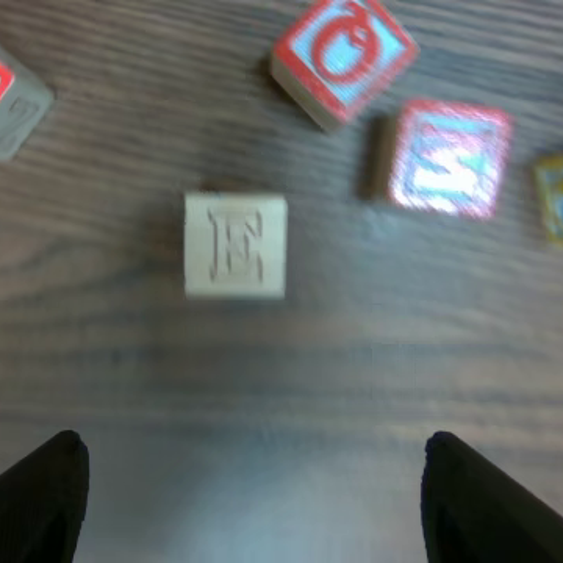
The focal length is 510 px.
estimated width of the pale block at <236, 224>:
3.0 cm
